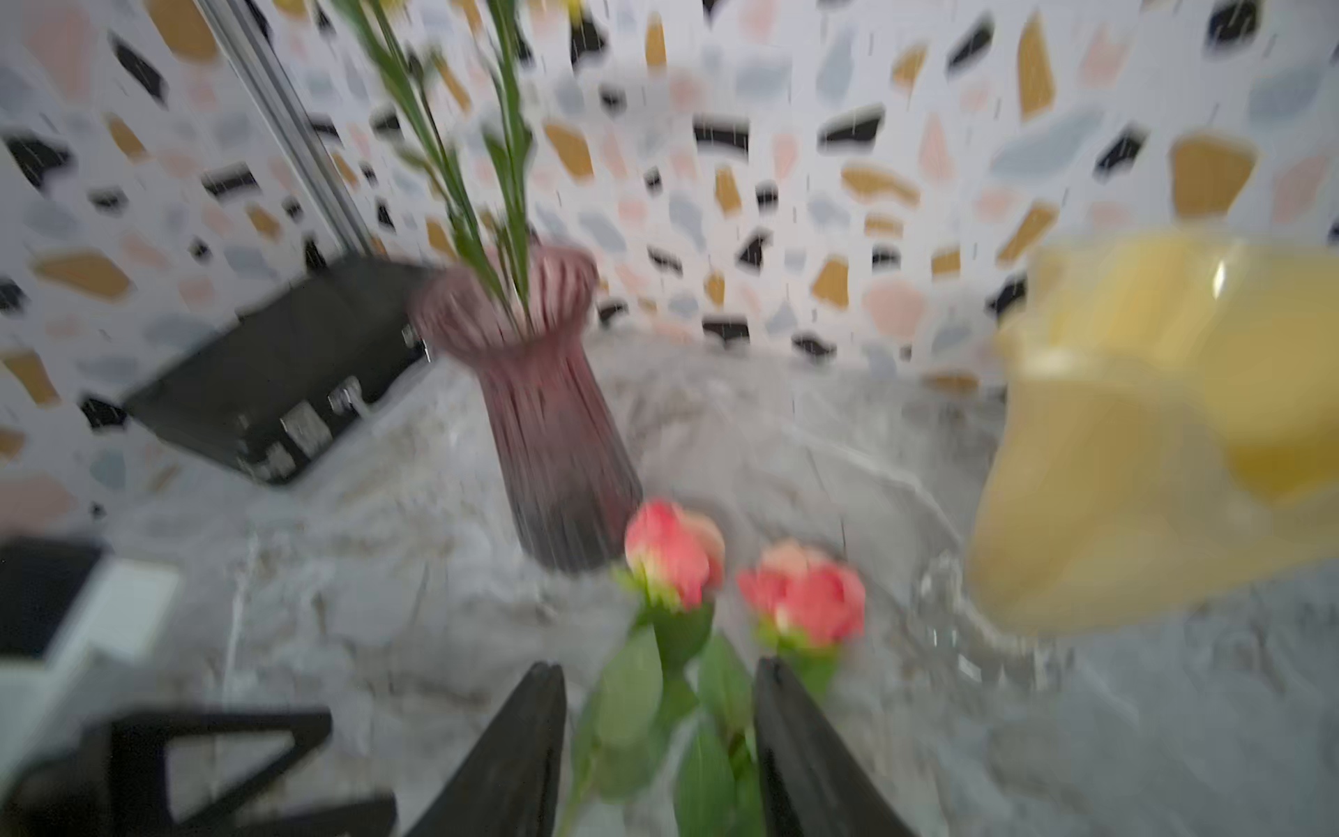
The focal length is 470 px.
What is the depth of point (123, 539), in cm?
43.5
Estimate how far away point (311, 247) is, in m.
0.63
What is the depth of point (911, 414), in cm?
44.6
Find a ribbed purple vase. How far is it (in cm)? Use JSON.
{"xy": [554, 436], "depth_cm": 28.2}
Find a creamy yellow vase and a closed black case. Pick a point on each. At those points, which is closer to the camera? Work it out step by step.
Creamy yellow vase: at (1146, 436), depth ≈ 14.5 cm
Closed black case: at (282, 379), depth ≈ 46.8 cm
Compare the depths: 14.5 < 46.8
Answer: creamy yellow vase
